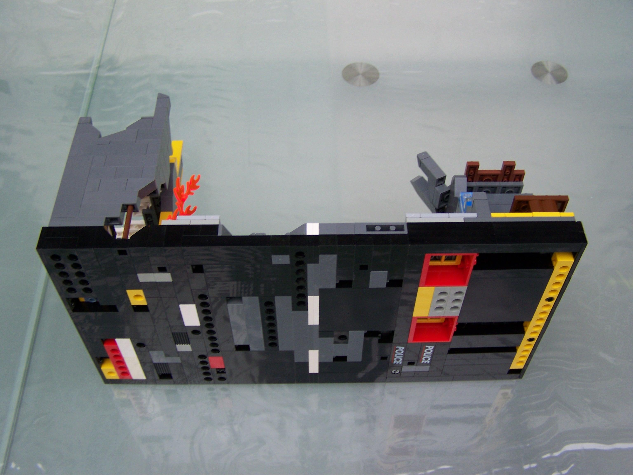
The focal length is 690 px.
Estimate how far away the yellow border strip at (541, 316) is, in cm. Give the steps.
Edge pixels: (565, 252), (520, 369)
Physical span ≈ 8.1 cm
Span in pixels = √((565 - 520)² + (369 - 252)²) = 125 px
Distance = focal length · physical span / span in pixels = 690 · 8.1 / 125 = 44.7 cm
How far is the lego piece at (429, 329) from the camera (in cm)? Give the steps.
Edge pixels: (410, 329), (456, 329)
Physical span ≈ 3.0 cm
Span in pixels = 456 - 410 = 46 px
Distance = focal length · physical span / span in pixels = 690 · 3.0 / 46 = 45.0 cm
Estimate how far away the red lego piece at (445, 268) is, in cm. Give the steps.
Edge pixels: (419, 285), (477, 253)
Physical span ≈ 3.9 cm
Span in pixels = √((477 - 419)² + (285 - 253)²) = 66 px
Distance = focal length · physical span / span in pixels = 690 · 3.9 / 66 = 40.8 cm
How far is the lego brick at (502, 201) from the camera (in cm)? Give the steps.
Edge pixels: (486, 194), (518, 193)
Physical span ≈ 2.1 cm
Span in pixels = √((518 - 486)² + (194 - 193)²) = 32 px
Distance = focal length · physical span / span in pixels = 690 · 2.1 / 32 = 45.3 cm
